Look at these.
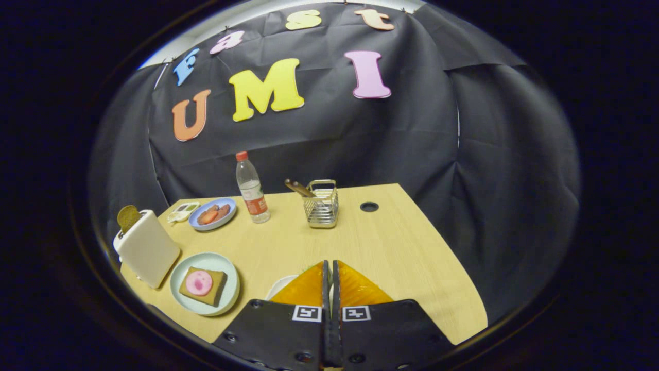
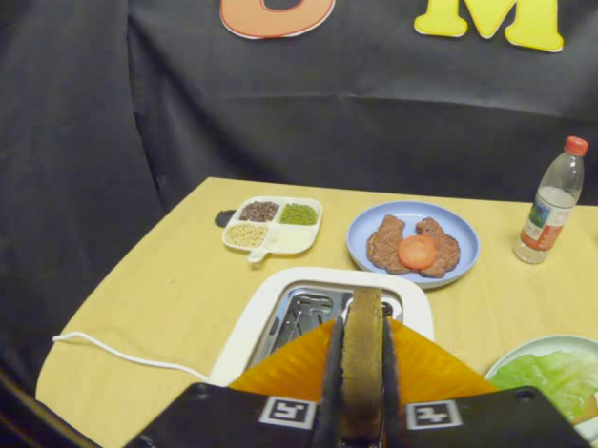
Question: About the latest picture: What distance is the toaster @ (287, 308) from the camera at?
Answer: 0.207m.

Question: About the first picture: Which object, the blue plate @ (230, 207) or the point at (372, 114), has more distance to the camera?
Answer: The point at (372, 114).

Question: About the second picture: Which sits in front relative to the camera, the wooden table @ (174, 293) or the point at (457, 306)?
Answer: The point at (457, 306).

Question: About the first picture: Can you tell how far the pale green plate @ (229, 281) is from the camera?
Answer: 0.228m.

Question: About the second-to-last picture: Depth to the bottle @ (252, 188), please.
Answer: 0.411m.

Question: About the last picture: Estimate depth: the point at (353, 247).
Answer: 0.461m.

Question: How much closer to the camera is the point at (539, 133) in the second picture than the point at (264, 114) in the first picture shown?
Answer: 0.104m.

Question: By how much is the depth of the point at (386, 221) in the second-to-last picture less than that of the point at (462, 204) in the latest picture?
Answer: 0.141m.

